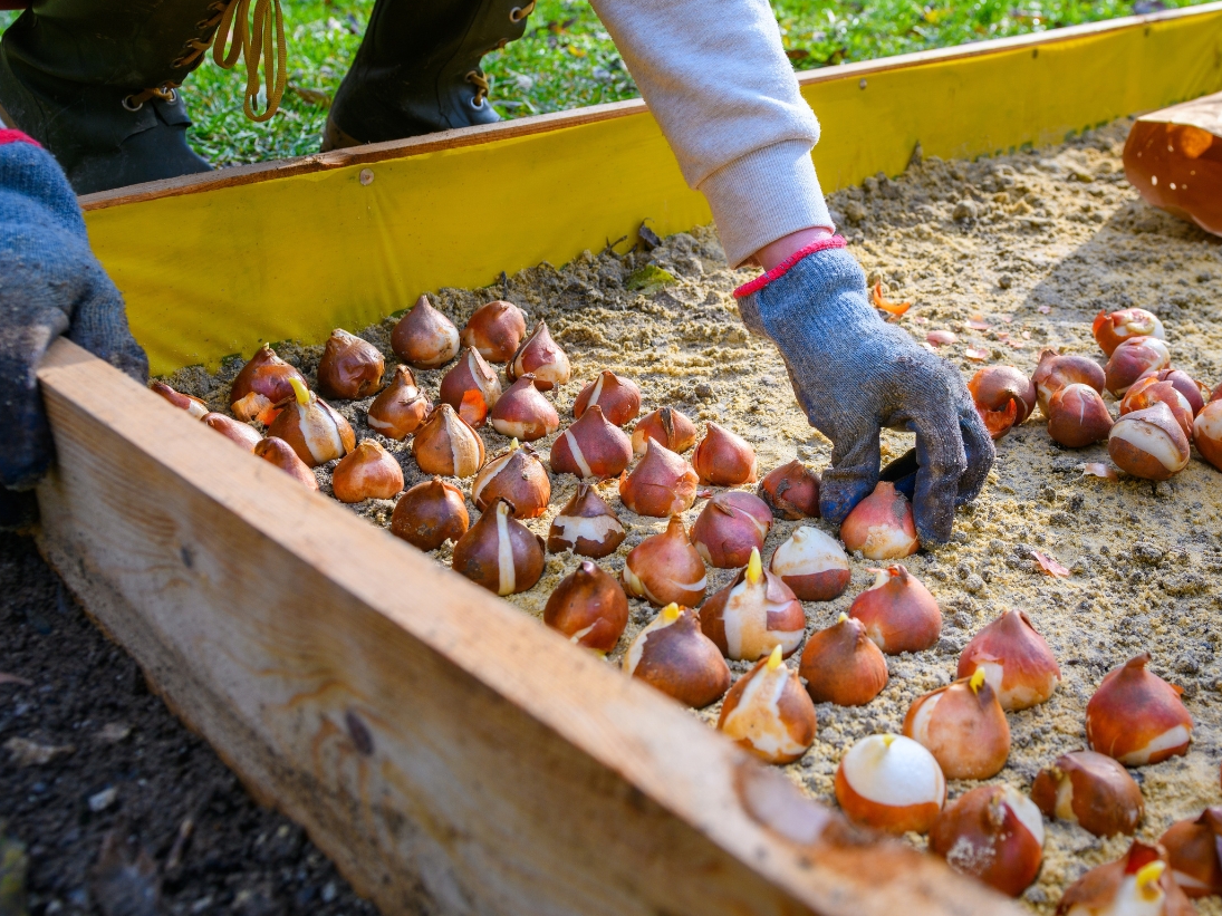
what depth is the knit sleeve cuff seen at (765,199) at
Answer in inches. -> 31.9 inches
